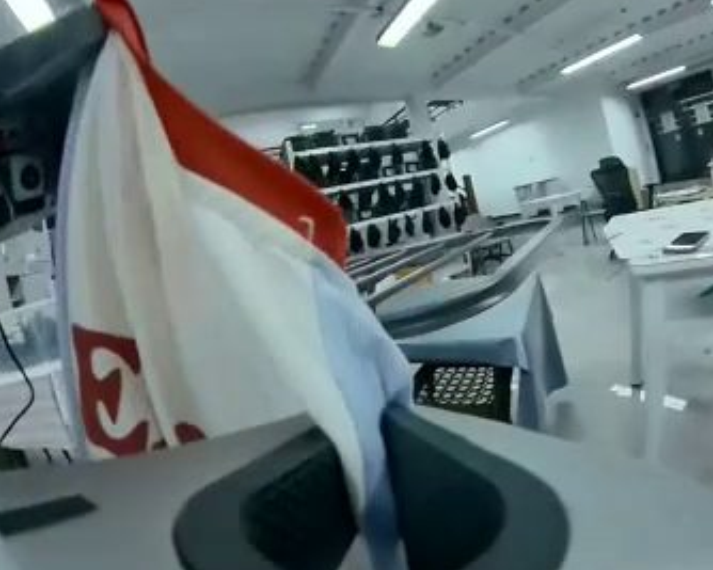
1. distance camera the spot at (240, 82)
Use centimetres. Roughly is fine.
Somewhere near 317 centimetres.
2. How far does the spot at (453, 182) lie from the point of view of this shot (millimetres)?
3836 millimetres or so.
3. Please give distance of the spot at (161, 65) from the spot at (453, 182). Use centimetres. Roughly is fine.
Around 353 centimetres.
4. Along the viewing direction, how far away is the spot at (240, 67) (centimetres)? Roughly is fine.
Maybe 284 centimetres.
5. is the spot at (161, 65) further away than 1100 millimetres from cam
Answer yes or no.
yes
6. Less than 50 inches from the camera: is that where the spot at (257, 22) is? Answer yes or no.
no
